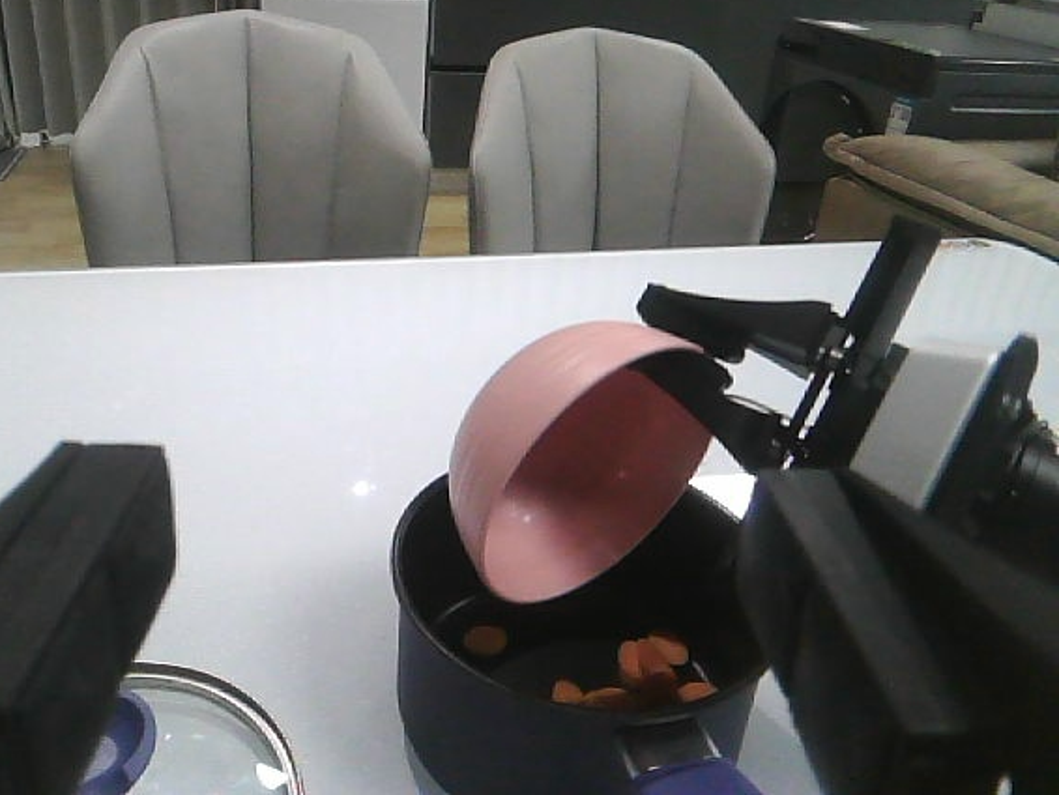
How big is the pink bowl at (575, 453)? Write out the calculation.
Real span ≈ 11.6 cm
Edge pixels: (470, 554), (683, 341)
Apparent span = √((683 - 470)² + (554 - 341)²) = 301 px
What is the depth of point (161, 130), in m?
1.28
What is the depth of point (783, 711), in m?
0.45
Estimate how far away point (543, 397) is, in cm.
33.8
